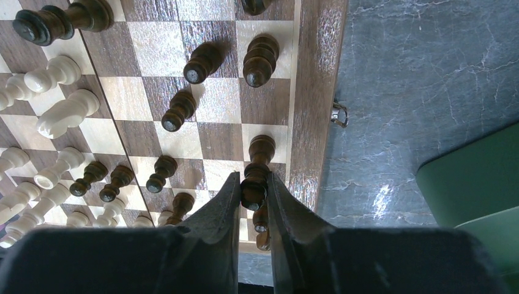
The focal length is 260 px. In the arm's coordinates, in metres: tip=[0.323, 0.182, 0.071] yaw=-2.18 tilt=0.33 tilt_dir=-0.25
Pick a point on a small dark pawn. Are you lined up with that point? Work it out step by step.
Small dark pawn: pixel (166, 165)
Going straight down, the gripper lands at: (254, 178)
Gap right in the image ≈ -0.067 m
Gap up in the image ≈ -0.016 m, ignoring height (the point only appears above the landing spot because of the viewpoint)
Image right, in the arm's axes = (cos(yaw), sin(yaw)) = (cos(-2.18), sin(-2.18)) = (-0.572, -0.820)
Image up, in the arm's axes = (-sin(yaw), cos(yaw)) = (0.820, -0.572)
Move = gap right × image right + gap up × image up = -0.067 × (-0.572, -0.820) + (-0.016) × (0.820, -0.572) = (0.025, 0.064) m
New position = tip + move = (0.323, 0.182) + (0.025, 0.064) = (0.348, 0.246) m
Distance to move = √(0.025² + 0.064²) = 0.069 m
Lined up (within 0.02 m)? 0.069 ≥ 0.02, so no
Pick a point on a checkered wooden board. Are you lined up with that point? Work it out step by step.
Checkered wooden board: pixel (139, 52)
Going straight down, the gripper lands at: (254, 178)
Gap right in the image ≈ -0.069 m
Gap up in the image ≈ 0.060 m
Image right, in the arm's axes = (cos(yaw), sin(yaw)) = (cos(-2.18), sin(-2.18)) = (-0.572, -0.820)
Image up, in the arm's axes = (-sin(yaw), cos(yaw)) = (0.820, -0.572)
Move = gap right × image right + gap up × image up = -0.069 × (-0.572, -0.820) + 0.060 × (0.820, -0.572) = (0.089, 0.022) m
New position = tip + move = (0.323, 0.182) + (0.089, 0.022) = (0.412, 0.204) m
Distance to move = √(0.089² + 0.022²) = 0.092 m
Lined up (within 0.02 m)? 0.092 ≥ 0.02, so no
